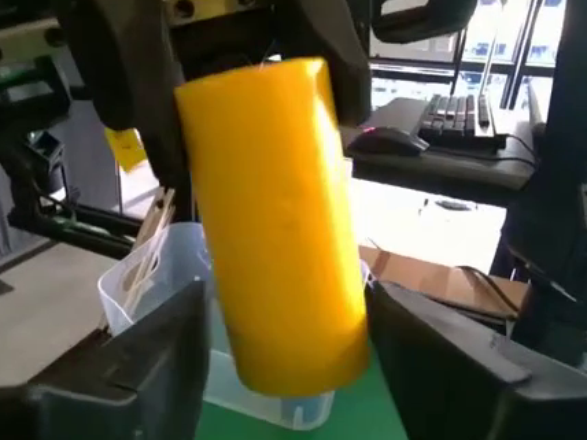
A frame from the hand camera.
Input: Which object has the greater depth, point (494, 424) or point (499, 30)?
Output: point (499, 30)
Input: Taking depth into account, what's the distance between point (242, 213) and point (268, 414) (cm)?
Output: 28.3
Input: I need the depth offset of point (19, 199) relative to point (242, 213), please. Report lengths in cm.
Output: 46.8
